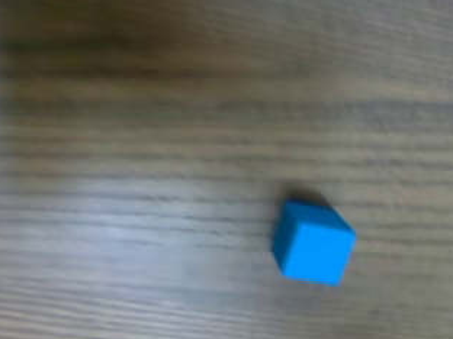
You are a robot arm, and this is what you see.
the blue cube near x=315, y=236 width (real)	3cm
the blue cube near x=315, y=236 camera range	20cm
